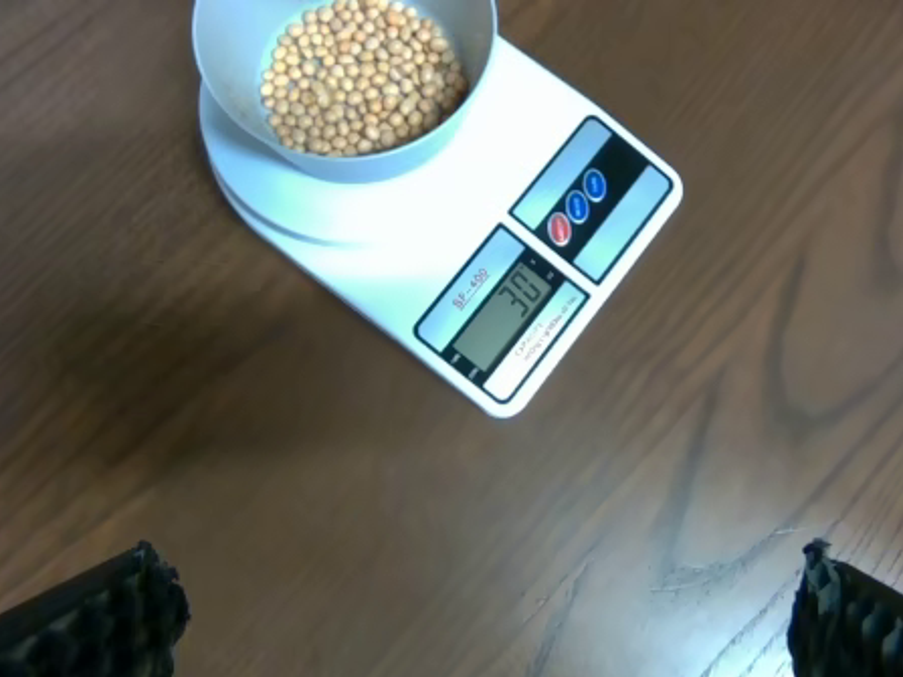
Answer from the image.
Looking at the wrist camera feed, what's the up/down separation between the bowl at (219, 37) and the gripper's pointing line? Report lengths in cm. Roughly is fine. Spell it out. -> Eight centimetres up
Left or right of the claw is the bowl? -> Left
Along the tool's pointing axis, how far past the tip is the bowl? Report lengths in cm. Roughly is fine. Spell it out. -> Twenty-two centimetres
Relative to the gripper, how far over to the left or right is the display at (512, 306)? Report lengths in cm. Roughly is fine. Spell it out. -> One centimetre right
